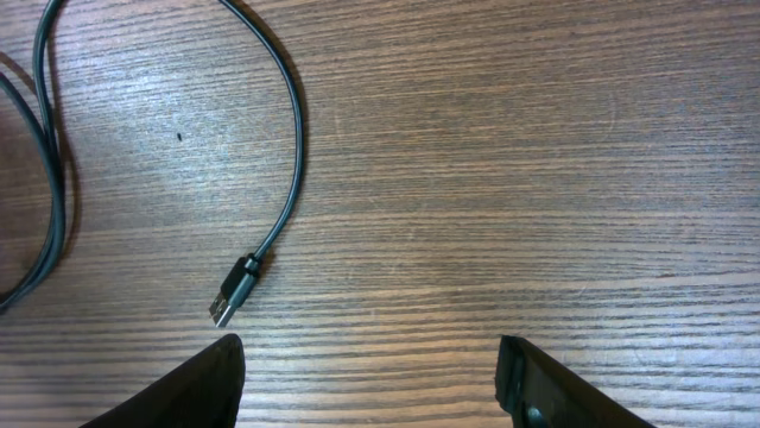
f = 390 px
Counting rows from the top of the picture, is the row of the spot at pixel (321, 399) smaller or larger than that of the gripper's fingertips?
larger
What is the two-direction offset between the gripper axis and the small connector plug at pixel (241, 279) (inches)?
left: 2.3 and down: 1.0
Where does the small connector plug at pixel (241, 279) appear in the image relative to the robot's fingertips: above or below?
above
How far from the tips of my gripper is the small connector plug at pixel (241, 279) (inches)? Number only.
3.7
